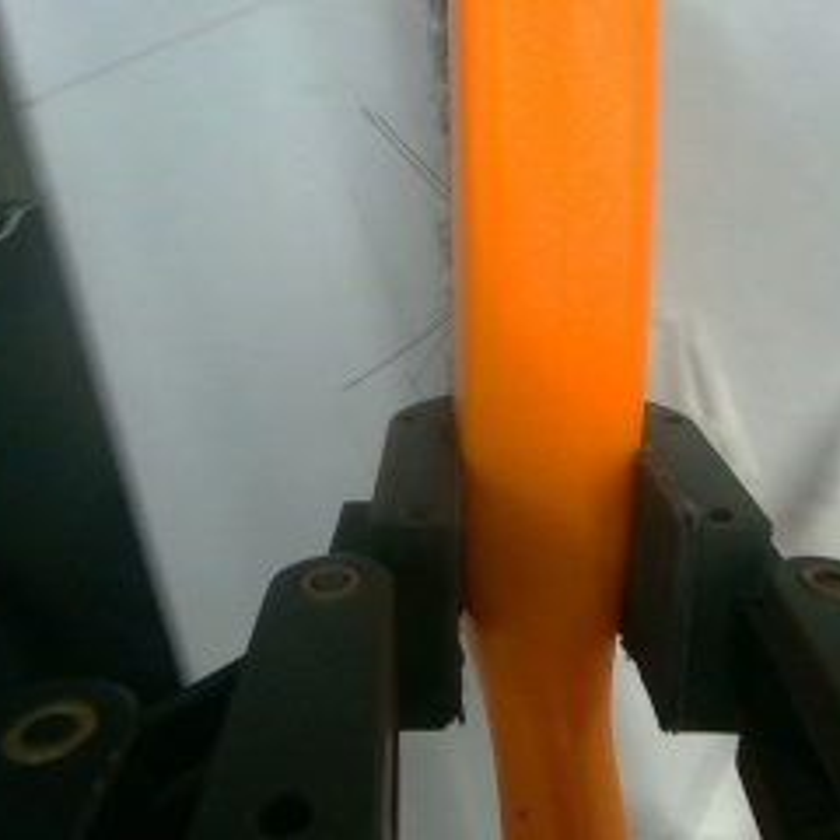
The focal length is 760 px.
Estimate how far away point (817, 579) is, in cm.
7.3
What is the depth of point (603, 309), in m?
0.085
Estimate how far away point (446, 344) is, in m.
0.162
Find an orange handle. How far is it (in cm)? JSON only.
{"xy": [554, 57], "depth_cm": 7.9}
